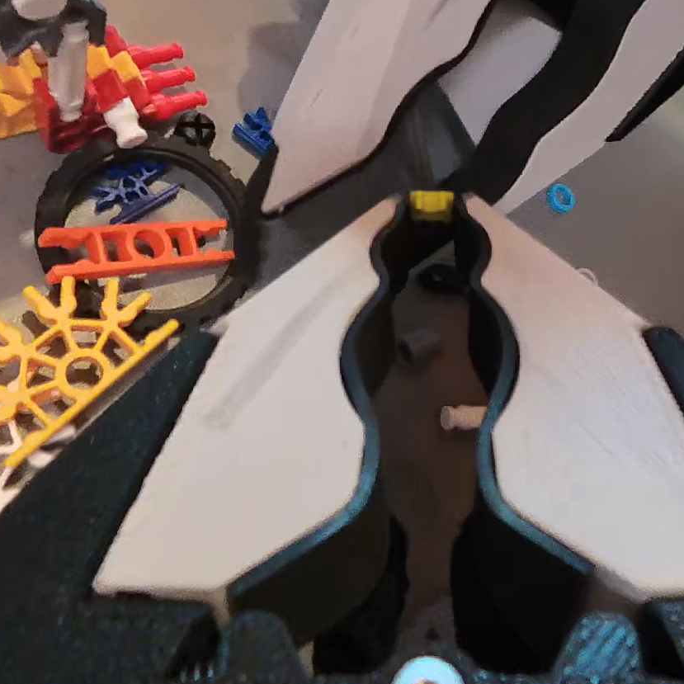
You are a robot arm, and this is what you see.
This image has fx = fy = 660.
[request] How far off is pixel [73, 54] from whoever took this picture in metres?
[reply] 0.118 metres
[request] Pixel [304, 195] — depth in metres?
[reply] 0.134 metres
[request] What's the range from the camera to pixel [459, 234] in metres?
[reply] 0.121 metres
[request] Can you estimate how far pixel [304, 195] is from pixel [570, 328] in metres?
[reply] 0.064 metres
